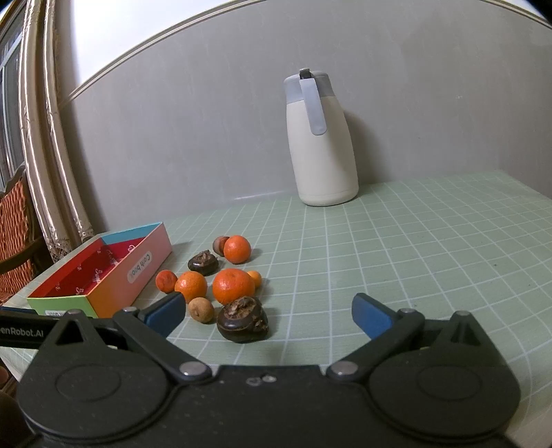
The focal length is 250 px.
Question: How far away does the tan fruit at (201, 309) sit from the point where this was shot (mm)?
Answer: 237 millimeters

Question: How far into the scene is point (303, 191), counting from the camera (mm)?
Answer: 505 millimeters

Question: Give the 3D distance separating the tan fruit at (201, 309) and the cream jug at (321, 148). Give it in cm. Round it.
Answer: 35 centimeters

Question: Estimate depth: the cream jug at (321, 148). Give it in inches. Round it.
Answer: 17 inches

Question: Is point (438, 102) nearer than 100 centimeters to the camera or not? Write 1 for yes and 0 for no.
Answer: 1

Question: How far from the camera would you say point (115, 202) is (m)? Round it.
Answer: 0.76 meters

